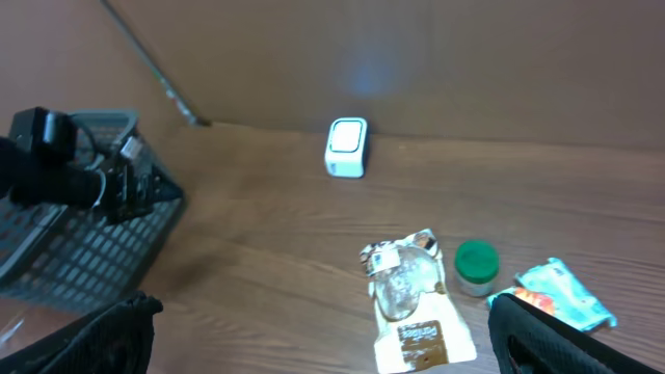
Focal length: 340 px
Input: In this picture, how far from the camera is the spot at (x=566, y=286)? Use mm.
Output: That's 524 millimeters.
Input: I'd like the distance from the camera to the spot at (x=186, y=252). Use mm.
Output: Somewhere near 820 millimeters.
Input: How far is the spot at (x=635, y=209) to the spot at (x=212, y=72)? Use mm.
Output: I'd say 1007 millimeters.
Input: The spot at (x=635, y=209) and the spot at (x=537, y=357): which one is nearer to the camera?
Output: The spot at (x=537, y=357), it seems.
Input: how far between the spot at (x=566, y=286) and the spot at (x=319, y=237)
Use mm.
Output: Around 452 millimeters.
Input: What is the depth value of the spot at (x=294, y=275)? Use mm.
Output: Estimated at 699 millimeters.
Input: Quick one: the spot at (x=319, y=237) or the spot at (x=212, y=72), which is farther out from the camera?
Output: The spot at (x=212, y=72) sits farther back.
